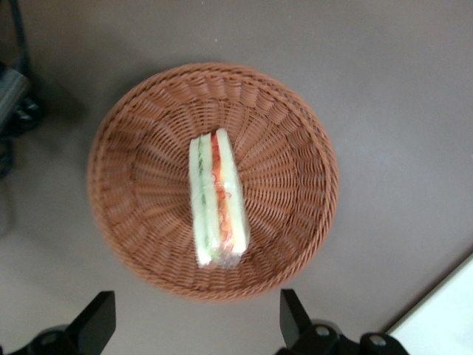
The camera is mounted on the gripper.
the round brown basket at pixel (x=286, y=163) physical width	295 millimeters
